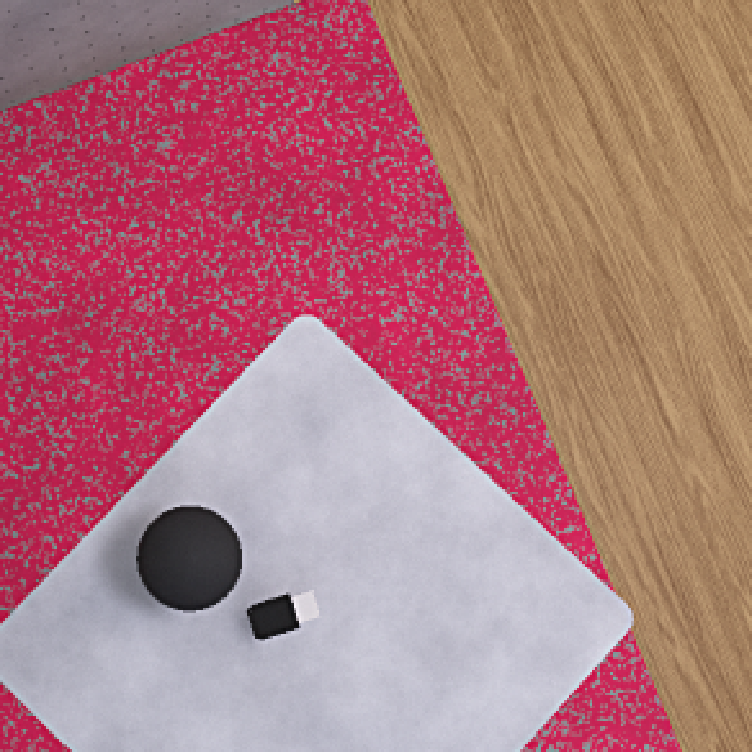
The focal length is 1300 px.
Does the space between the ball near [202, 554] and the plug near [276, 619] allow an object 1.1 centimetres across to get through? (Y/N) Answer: Y
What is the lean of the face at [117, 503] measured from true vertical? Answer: ~88 deg
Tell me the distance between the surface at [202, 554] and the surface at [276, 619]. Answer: ~8.2 centimetres
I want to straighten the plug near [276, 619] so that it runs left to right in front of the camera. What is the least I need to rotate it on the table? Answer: ~19 deg
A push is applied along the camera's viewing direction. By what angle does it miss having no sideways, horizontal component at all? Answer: ~12 deg
